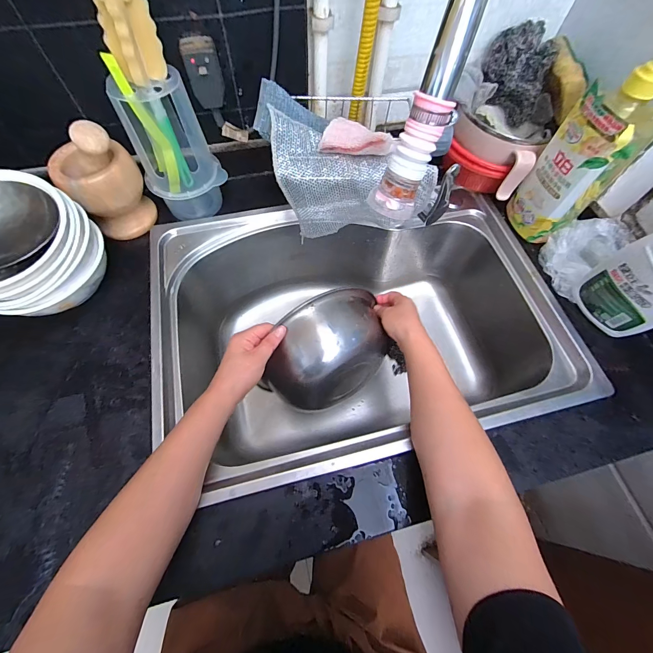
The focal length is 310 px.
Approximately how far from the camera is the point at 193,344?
55.7 centimetres

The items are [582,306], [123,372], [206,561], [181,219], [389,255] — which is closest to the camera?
[206,561]

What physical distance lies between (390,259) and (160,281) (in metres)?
0.406

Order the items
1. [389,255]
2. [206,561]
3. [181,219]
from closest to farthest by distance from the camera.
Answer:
[206,561] < [181,219] < [389,255]

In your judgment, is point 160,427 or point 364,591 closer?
point 160,427

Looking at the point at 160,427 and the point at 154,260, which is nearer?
the point at 160,427

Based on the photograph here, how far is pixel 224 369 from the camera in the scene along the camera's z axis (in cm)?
37.7

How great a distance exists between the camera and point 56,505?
1.146 feet

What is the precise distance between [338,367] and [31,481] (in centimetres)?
38.0

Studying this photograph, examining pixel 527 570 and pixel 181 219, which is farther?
pixel 181 219

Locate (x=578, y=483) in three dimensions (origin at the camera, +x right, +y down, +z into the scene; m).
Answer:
(0.515, 0.321, 0.637)

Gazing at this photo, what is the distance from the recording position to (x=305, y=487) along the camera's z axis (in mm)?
356

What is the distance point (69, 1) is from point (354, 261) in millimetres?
503

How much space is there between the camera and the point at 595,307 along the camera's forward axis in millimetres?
440

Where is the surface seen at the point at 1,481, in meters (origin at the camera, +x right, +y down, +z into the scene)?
(-0.371, 0.177, 0.356)

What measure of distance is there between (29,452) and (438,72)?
55.2 centimetres

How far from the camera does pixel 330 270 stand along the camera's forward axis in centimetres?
65.3

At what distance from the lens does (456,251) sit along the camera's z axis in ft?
1.866

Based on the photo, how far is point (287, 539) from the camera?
1.112 ft

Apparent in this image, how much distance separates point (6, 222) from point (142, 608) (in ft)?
1.463

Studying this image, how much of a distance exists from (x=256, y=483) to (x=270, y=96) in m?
0.450

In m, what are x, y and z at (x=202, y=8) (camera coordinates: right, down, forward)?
(-0.147, -0.377, 0.370)

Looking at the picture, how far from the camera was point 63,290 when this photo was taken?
38.5cm
